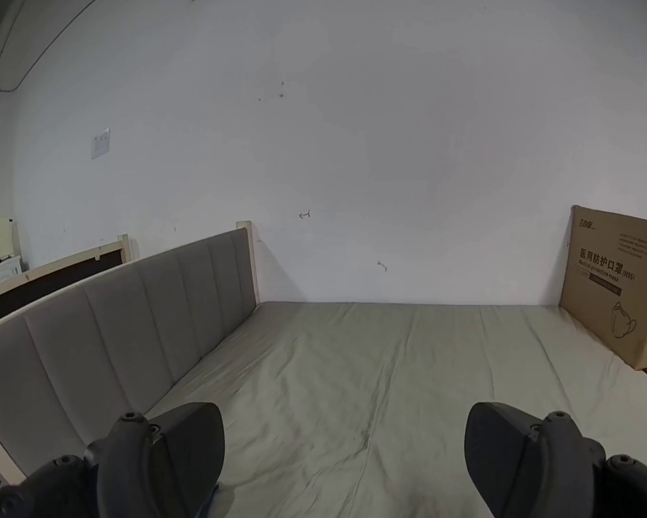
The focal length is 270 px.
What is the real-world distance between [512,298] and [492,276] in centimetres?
15.9

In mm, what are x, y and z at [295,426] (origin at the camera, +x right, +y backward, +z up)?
(-65, -497, -352)

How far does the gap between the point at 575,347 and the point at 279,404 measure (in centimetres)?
98.6

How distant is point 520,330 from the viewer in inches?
31.41

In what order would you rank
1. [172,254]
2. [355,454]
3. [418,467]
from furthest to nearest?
[172,254] > [355,454] > [418,467]

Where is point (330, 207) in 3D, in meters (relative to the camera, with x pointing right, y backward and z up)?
(0.028, -1.125, 0.218)

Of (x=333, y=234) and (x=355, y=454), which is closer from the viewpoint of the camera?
(x=355, y=454)

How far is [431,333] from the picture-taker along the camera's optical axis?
2.824ft

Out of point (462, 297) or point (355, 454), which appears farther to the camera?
point (462, 297)

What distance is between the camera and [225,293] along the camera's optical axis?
0.95 m

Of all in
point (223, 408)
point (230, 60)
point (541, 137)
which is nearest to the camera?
point (223, 408)

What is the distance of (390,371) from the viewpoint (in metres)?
0.67

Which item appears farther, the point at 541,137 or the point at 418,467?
the point at 541,137

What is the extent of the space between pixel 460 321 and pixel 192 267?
0.96 metres

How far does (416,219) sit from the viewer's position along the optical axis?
1064 millimetres

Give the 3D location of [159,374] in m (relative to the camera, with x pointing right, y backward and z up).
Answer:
(-0.442, -0.590, -0.290)

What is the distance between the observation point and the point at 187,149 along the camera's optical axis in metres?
1.20

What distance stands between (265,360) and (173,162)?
110.8cm

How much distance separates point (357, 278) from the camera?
46.02 inches

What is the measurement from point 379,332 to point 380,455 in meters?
0.51

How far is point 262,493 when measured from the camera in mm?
336

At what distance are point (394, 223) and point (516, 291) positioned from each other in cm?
66.1

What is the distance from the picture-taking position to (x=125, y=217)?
1.36 meters
